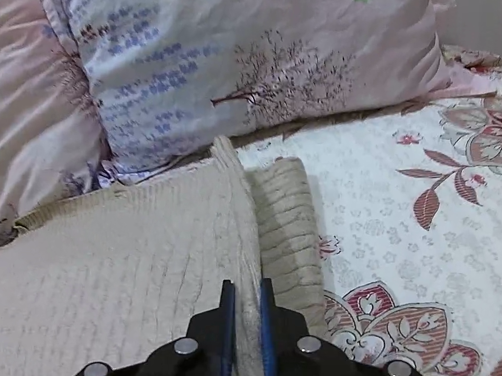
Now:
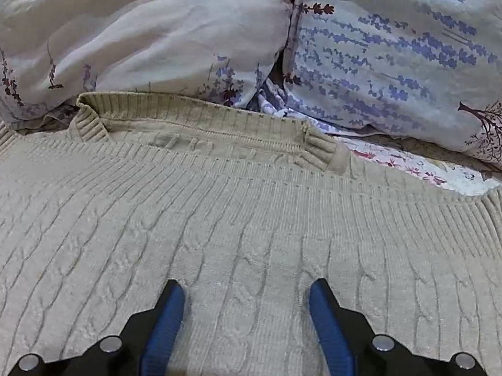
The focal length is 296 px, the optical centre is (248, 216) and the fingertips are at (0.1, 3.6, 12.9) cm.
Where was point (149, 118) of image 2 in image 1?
[49, 220]
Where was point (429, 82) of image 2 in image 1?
[177, 104]
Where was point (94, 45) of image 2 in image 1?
[6, 192]
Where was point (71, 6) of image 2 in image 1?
out of view
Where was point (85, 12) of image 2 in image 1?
out of view
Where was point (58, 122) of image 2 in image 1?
[13, 238]
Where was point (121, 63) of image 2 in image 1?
[22, 196]
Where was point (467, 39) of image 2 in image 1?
[178, 55]
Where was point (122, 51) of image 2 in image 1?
[19, 190]
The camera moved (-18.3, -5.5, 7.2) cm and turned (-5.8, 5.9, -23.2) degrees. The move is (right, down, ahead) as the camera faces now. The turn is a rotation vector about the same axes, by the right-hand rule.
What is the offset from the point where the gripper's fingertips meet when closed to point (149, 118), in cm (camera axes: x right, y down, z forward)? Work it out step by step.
Match in image 1: (49, 220)
Lens distortion: too large to triangulate
Depth: about 20.8 cm
Right of the camera: about -7.6 cm
Down from the camera: about -7.5 cm
From the fingertips = (right, down, depth) - fingertips = (-7.6, -7.5, 20.8) - (0.1, 3.6, 12.9) = (-7.7, -11.1, 7.9) cm
Would the fingertips close on that exact spot? no
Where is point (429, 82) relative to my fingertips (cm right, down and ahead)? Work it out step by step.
Match in image 1: (177, 104)
Lens distortion: too large to triangulate
Depth: about 18.1 cm
Right of the camera: about 14.1 cm
Down from the camera: about -10.5 cm
From the fingertips = (right, down, depth) - fingertips = (14.1, -10.5, 18.1) - (0.1, 3.6, 12.9) = (14.0, -14.1, 5.2) cm
Would the fingertips close on that exact spot? no
